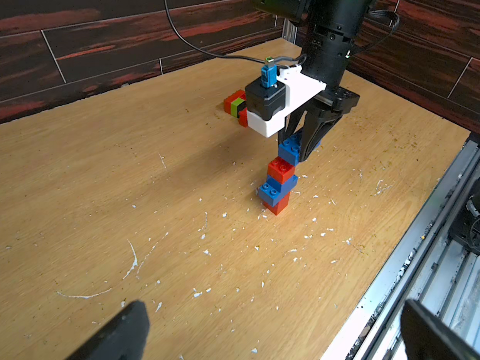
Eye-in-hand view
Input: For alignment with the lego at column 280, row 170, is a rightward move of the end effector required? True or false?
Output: true
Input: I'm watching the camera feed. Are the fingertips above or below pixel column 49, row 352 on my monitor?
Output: above
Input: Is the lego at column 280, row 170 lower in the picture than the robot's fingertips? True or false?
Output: false
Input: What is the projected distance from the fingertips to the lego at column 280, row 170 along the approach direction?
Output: 27.1 centimetres
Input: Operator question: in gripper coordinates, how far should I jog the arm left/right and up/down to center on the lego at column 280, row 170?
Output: right 1.9 centimetres, then down 9.1 centimetres
